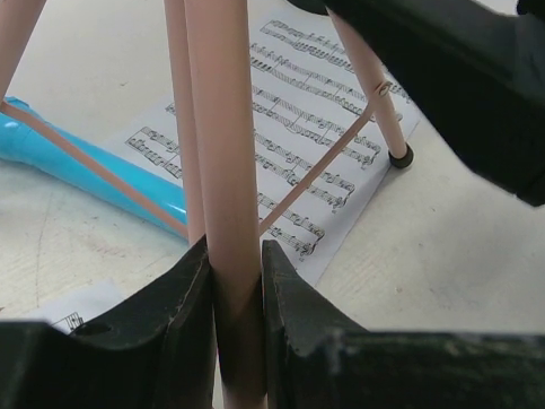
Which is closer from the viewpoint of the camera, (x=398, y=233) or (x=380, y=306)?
(x=380, y=306)

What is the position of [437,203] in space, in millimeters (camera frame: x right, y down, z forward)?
(134, -1, 365)

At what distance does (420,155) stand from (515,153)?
1.018 ft

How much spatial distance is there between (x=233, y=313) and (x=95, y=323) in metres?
0.04

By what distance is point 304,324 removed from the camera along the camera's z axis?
0.08 m

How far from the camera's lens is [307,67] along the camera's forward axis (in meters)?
0.45

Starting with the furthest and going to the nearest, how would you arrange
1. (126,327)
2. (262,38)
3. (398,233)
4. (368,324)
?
(262,38) → (398,233) → (368,324) → (126,327)

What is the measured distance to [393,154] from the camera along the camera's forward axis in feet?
1.21

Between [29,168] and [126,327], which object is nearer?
[126,327]

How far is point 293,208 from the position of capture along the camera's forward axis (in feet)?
1.15

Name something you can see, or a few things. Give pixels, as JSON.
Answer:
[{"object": "blue microphone", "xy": [68, 163]}]

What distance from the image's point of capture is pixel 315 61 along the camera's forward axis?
45.5 cm

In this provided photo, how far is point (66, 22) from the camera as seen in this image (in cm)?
45.8

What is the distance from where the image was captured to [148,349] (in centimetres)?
5.4

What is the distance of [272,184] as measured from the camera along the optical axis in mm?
361

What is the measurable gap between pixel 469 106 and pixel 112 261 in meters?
0.27

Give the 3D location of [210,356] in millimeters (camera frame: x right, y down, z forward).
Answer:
(-15, 37, 110)
